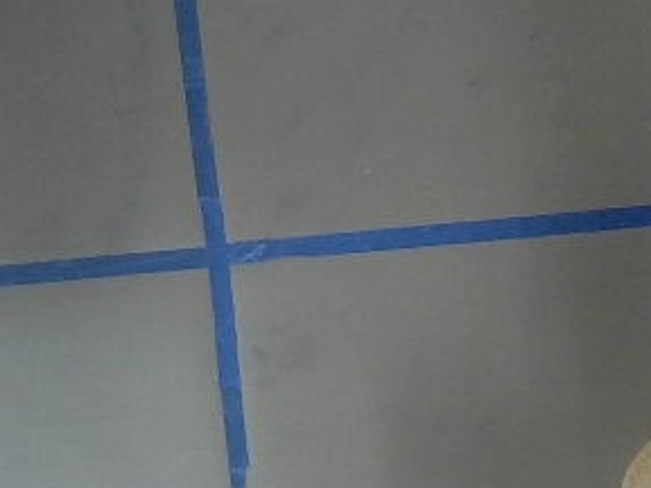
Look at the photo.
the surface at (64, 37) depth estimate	477 millimeters
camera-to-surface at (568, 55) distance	473 millimeters
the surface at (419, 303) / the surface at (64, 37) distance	199 millimeters
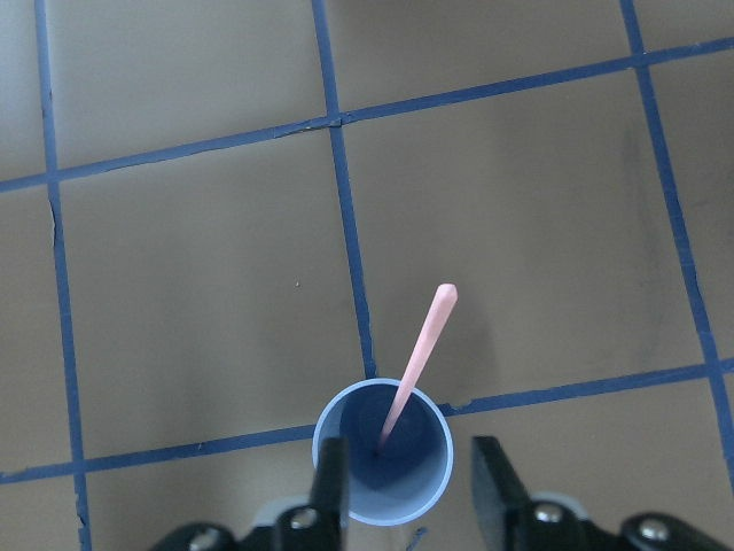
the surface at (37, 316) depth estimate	431 millimeters
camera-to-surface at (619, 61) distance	410 millimeters
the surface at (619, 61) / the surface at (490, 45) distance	100 millimeters
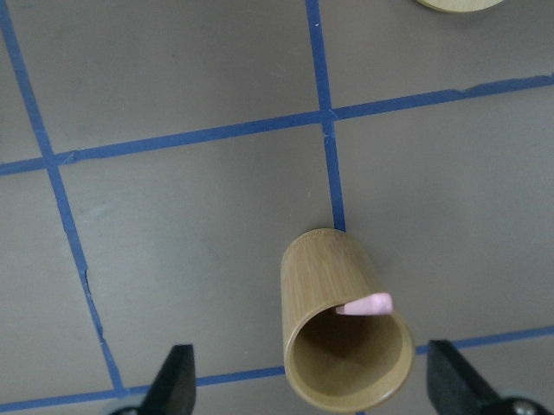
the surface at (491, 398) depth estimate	110 millimeters
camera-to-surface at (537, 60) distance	312 millimeters
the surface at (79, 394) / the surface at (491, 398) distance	399 millimeters
